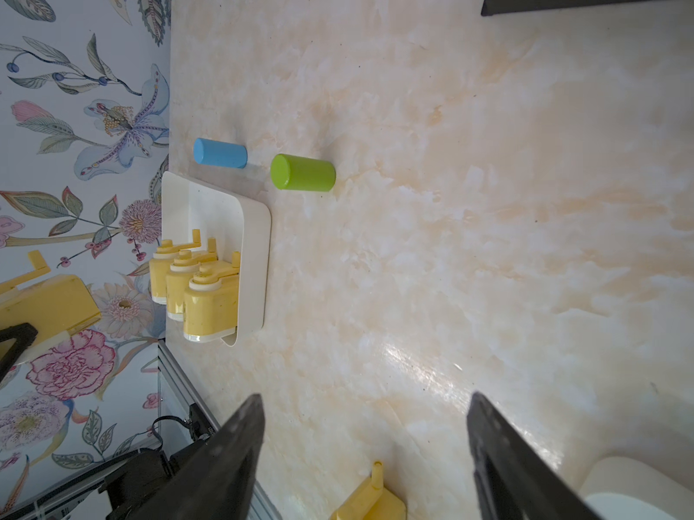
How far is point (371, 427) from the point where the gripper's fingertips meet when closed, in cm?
22.7

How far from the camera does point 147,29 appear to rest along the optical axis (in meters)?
0.533

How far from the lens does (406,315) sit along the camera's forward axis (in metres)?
0.253

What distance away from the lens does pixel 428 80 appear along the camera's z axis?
21.8 centimetres

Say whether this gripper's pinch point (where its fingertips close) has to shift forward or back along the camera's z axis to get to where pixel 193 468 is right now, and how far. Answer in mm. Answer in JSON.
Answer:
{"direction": "back", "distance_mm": 28}

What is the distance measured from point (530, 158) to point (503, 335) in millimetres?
113

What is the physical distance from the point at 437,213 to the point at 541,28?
12.3cm

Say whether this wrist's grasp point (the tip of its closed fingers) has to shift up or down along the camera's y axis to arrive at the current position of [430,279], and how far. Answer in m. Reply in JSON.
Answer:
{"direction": "up", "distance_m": 0.033}

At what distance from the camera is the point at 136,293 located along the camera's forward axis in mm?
684

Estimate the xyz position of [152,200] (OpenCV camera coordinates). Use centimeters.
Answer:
(-40.7, -11.9, 63.9)

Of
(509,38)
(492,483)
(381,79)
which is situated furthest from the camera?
(381,79)

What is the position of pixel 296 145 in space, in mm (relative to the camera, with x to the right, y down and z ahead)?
(-56, -121, 329)

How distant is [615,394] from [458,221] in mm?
134

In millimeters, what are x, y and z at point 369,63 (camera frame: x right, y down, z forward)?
(21, -164, 253)

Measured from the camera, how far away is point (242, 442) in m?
0.082

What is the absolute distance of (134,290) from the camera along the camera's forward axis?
2.225ft

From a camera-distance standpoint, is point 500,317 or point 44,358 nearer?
point 500,317

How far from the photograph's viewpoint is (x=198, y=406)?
0.600 metres

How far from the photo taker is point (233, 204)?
16.96 inches

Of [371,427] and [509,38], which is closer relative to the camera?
[509,38]

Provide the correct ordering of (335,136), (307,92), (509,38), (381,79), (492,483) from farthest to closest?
(307,92), (335,136), (381,79), (509,38), (492,483)

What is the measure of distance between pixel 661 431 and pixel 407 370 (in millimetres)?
159

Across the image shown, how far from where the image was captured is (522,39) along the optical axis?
173mm

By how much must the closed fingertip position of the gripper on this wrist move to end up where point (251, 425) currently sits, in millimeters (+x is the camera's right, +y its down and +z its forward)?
(-35, -2, -7)

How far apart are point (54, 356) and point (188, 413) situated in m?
0.278

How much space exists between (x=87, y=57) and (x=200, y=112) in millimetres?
214

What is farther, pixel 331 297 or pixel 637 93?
pixel 331 297
